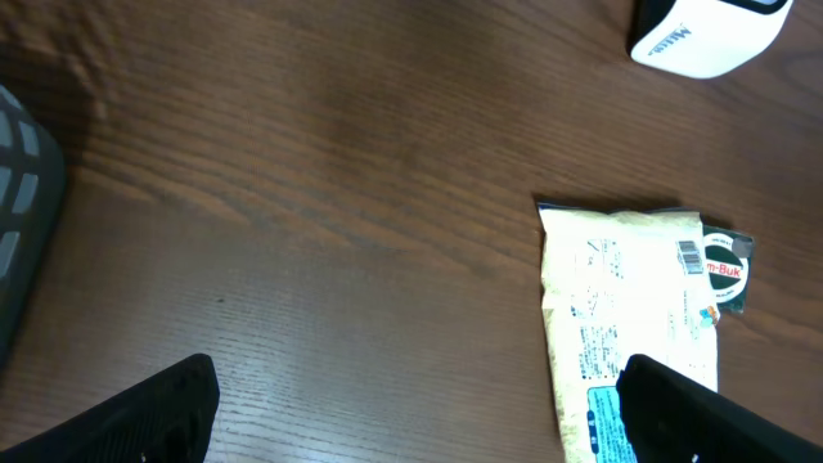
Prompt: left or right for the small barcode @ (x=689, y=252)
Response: Relative to the end effector, the small barcode @ (x=689, y=252) falls on the right.

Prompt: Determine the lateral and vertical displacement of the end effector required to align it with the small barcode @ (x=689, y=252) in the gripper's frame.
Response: To line the gripper up with the small barcode @ (x=689, y=252) in its own frame, it should move 19.8 centimetres to the right and 7.2 centimetres down.

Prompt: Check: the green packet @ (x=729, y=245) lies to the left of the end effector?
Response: no

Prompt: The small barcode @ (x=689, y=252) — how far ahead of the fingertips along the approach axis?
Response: Ignoring sideways offset, the small barcode @ (x=689, y=252) is ahead of the fingertips along the tool axis by 19.1 centimetres.

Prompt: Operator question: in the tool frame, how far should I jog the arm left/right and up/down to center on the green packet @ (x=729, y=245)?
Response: To center the green packet @ (x=729, y=245) on the tool axis, the gripper moves 25.1 centimetres to the right and 8.2 centimetres down.

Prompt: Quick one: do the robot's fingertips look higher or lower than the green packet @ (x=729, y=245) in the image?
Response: In the image, the robot's fingertips appear lower than the green packet @ (x=729, y=245).

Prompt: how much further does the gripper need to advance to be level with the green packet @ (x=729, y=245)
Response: The forward distance from the fingertips along the gripper's pointing direction to the green packet @ (x=729, y=245) is 22.2 centimetres.

